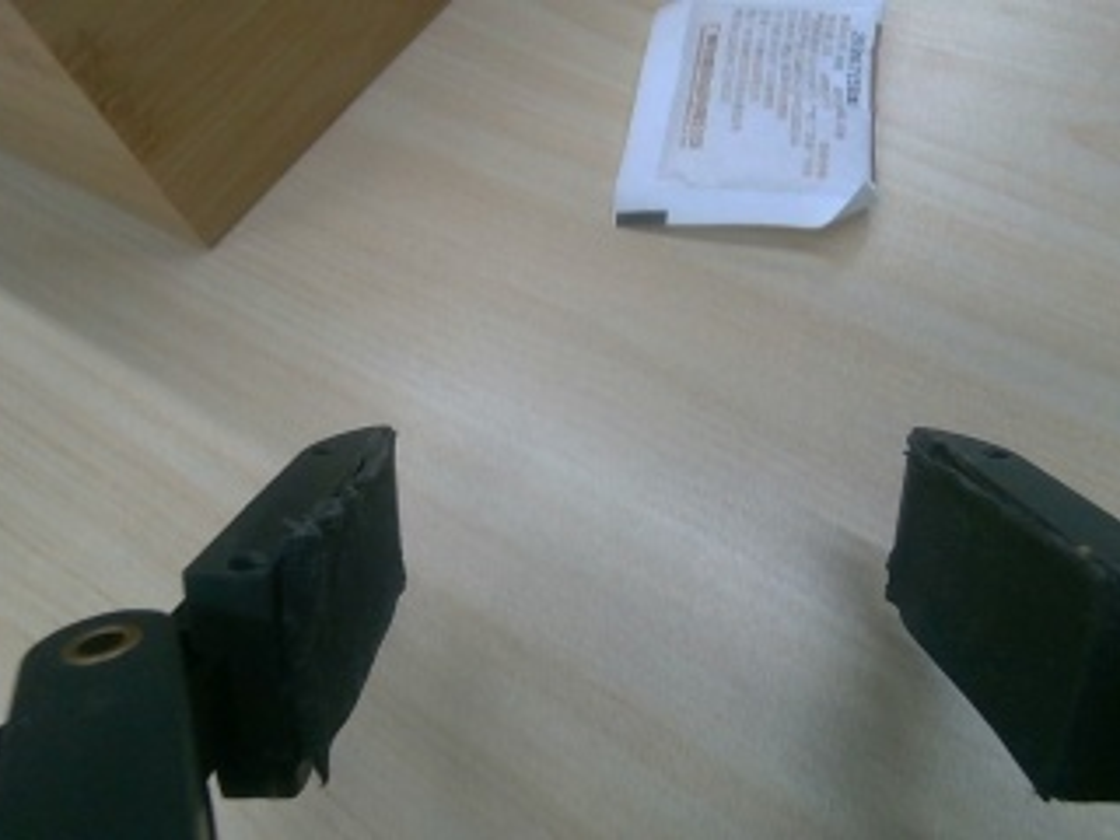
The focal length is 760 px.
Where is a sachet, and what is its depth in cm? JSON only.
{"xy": [754, 117], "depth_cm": 15.2}
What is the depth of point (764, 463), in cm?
12.5
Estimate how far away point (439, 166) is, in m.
0.162
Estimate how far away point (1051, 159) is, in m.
0.148
